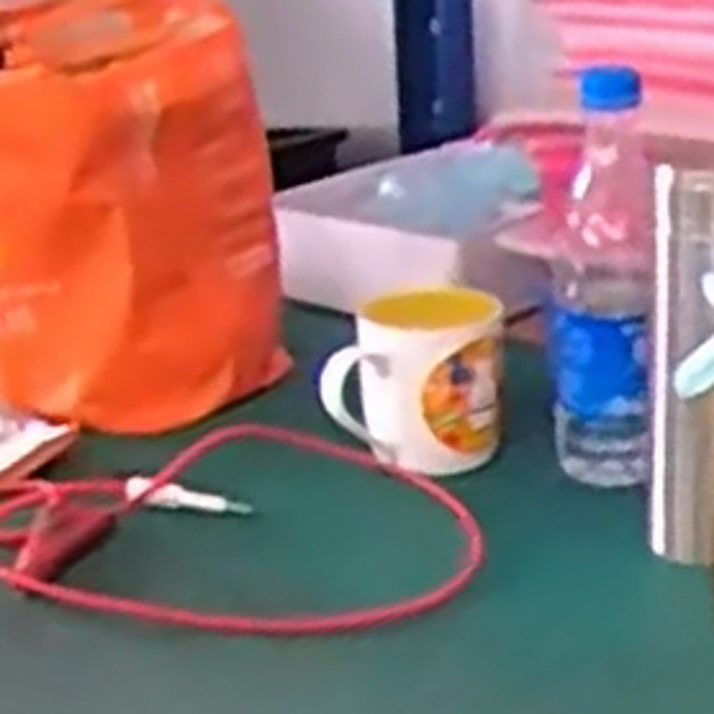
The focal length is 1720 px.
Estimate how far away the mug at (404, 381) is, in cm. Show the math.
Edge pixels: (426, 287), (426, 476)
True size ≈ 11.0 cm
Size in pixels = 476 - 287 = 189 px
Distance from the camera = focal length * true size / size in pixels = 1720 * 11.0 / 189 = 100.1 cm
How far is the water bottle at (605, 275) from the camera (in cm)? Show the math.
Edge pixels: (600, 66), (600, 487)
True size ≈ 23.3 cm
Size in pixels = 487 - 66 = 421 px
Distance from the camera = focal length * true size / size in pixels = 1720 * 23.3 / 421 = 95.2 cm
